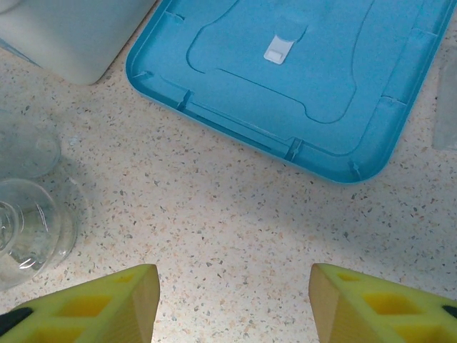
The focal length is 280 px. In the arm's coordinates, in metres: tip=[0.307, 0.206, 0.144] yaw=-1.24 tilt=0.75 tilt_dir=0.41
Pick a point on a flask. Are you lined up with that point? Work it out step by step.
Flask: pixel (28, 228)
Spot straight below the gripper: (245, 266)
Error right in the picture ~ -0.152 m
Error up in the picture ~ 0.027 m
Picture right, in the arm's axes = (cos(yaw), sin(yaw)) = (cos(-1.24), sin(-1.24)) = (0.325, -0.946)
Picture up, in the arm's axes = (-sin(yaw), cos(yaw)) = (0.946, 0.325)
Move = error right * picture right + error up * picture up = -0.152 * (0.325, -0.946) + 0.027 * (0.946, 0.325) = (-0.024, 0.153) m
Target = tip + move = (0.307, 0.206) + (-0.024, 0.153) = (0.283, 0.359) m
Distance to move = sqrt((-0.024)**2 + 0.153**2) = 0.155 m
Lined up (within 0.02 m)? 0.155 >= 0.02, so no
